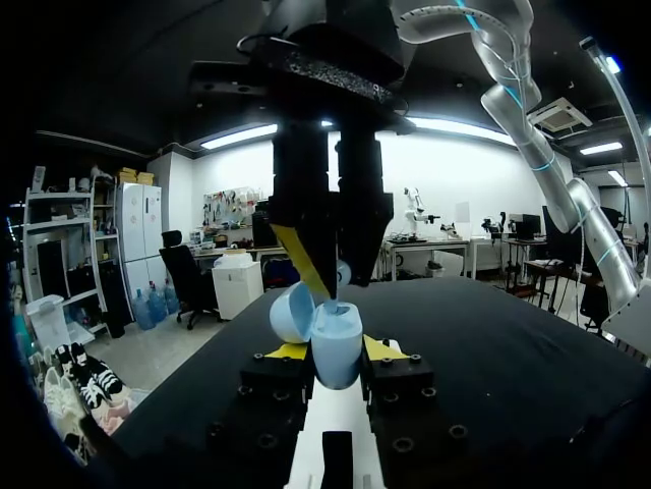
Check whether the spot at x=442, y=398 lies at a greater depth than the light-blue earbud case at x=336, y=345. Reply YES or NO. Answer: YES
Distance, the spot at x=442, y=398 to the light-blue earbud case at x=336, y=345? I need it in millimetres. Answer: 184 mm
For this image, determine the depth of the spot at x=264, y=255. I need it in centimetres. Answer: 288 cm
